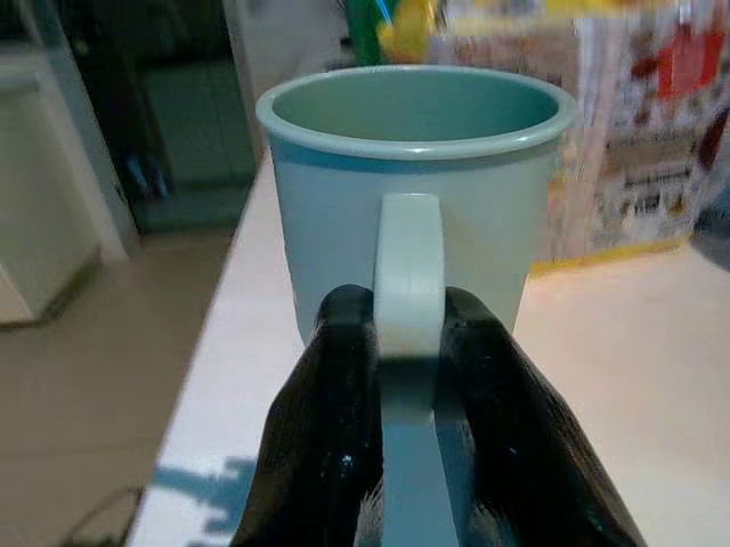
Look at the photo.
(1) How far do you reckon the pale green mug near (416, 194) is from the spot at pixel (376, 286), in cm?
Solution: The distance is about 2.8 cm.
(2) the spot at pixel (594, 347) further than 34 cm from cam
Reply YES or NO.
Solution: NO
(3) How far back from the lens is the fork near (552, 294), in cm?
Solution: I can't spot any fork.
